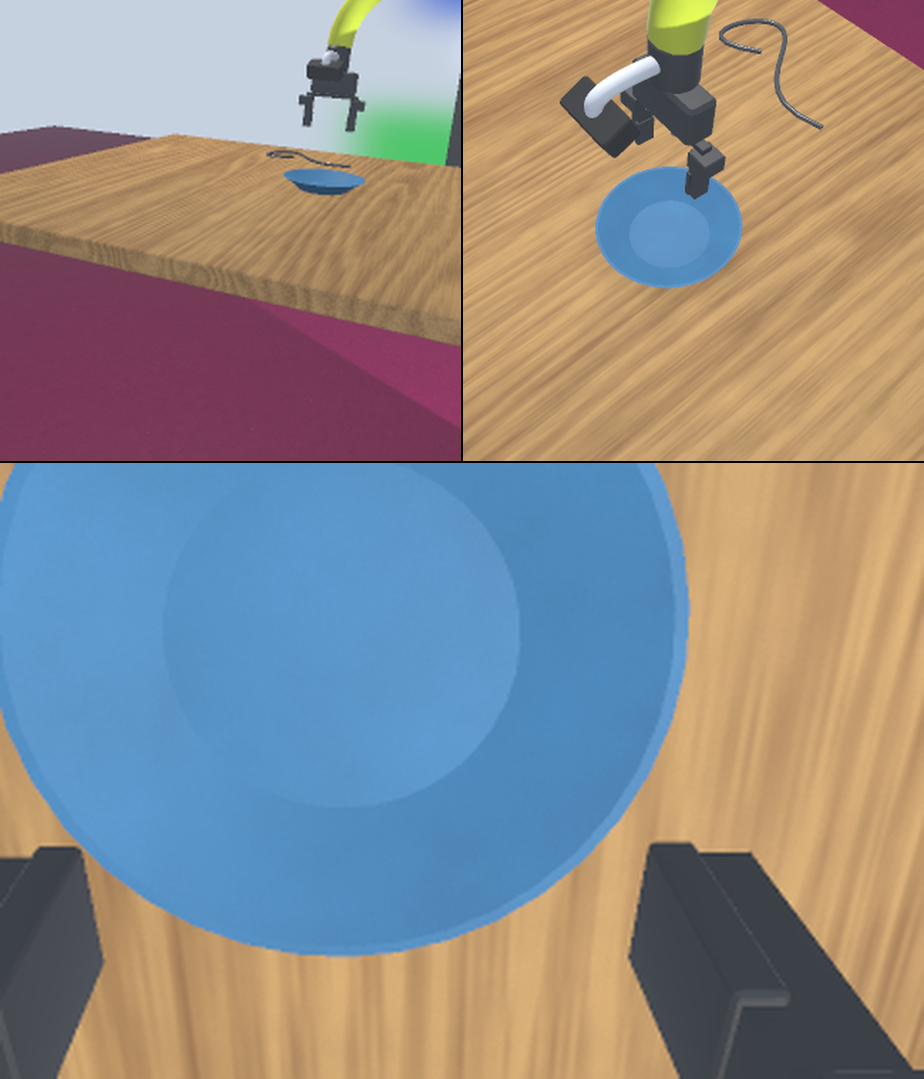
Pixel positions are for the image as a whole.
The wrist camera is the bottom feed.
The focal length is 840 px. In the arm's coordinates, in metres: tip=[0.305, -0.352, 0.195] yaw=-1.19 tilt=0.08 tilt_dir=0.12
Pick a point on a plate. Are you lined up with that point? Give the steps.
Plate: at (336, 609)
Going straight down, the gripper lands at: (356, 669)
Gap right in the image ≈ -0.005 m
Gap up in the image ≈ 0.015 m
Image right, in the arm's axes = (cos(yaw), sin(yaw)) = (cos(-1.19), sin(-1.19)) = (0.372, -0.928)
Image up, in the arm's axes = (-sin(yaw), cos(yaw)) = (0.928, 0.372)
Move = gap right × image right + gap up × image up = -0.005 × (0.372, -0.928) + 0.015 × (0.928, 0.372) = (0.012, 0.010) m
Goal = tip + move = (0.305, -0.352) + (0.012, 0.010) = (0.317, -0.342) m
Distance to move = √(0.012² + 0.010²) = 0.016 m
Lined up (within 0.02 m)? 0.016 < 0.02, so yes
